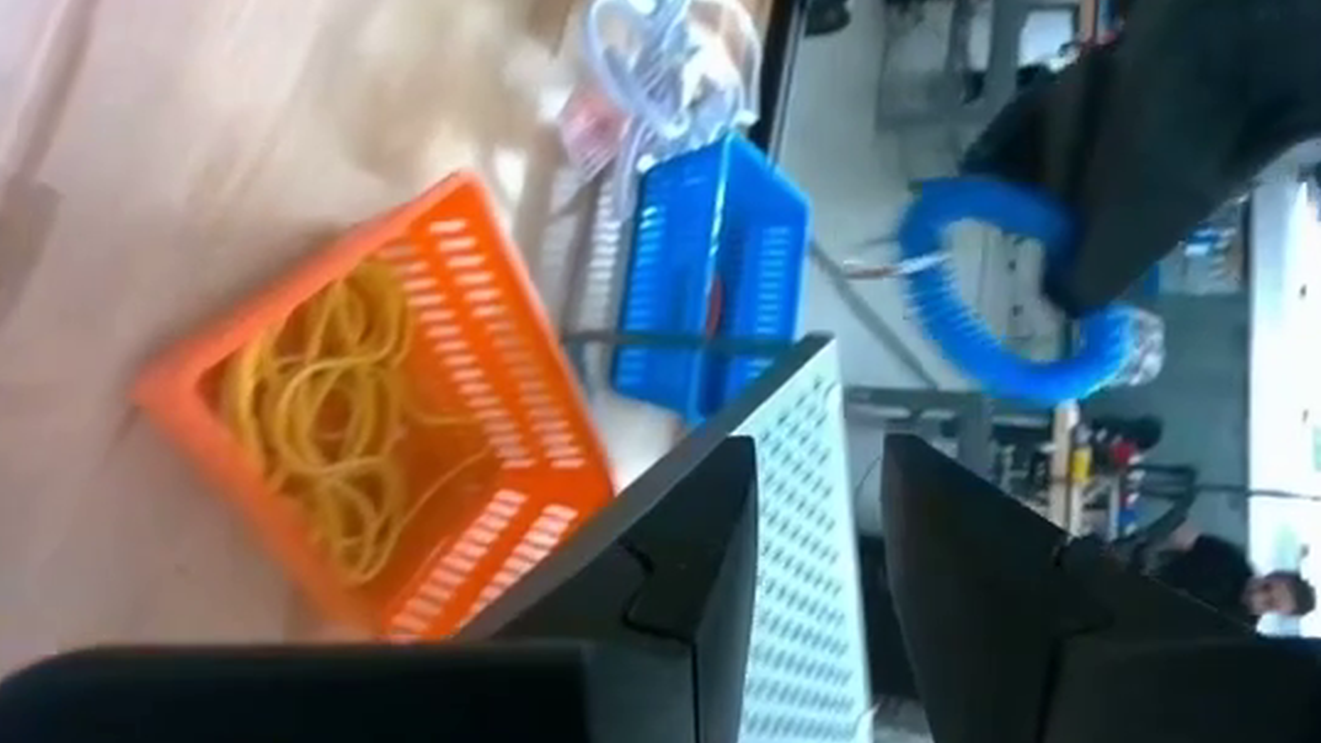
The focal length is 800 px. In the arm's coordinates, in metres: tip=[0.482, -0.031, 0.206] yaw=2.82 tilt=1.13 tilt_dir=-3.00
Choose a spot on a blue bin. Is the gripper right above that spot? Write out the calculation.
Blue bin: at (741, 271)
Going straight down, the gripper lands at: (172, 438)
Gap right in the image ≈ 0.335 m
Gap up in the image ≈ 0.085 m
Image right, in the arm's axes = (cos(yaw), sin(yaw)) = (cos(2.82), sin(2.82)) = (-0.949, 0.316)
Image up, in the arm's axes = (-sin(yaw), cos(yaw)) = (-0.316, -0.949)
Move = gap right × image right + gap up × image up = 0.335 × (-0.949, 0.316) + 0.085 × (-0.316, -0.949) = (-0.345, 0.025) m
Target = tip + move = (0.482, -0.031) + (-0.345, 0.025) = (0.137, -0.006) m
Distance to move = √((-0.345)² + 0.025²) = 0.346 m
Lined up (within 0.02 m)? 0.346 ≥ 0.02, so no
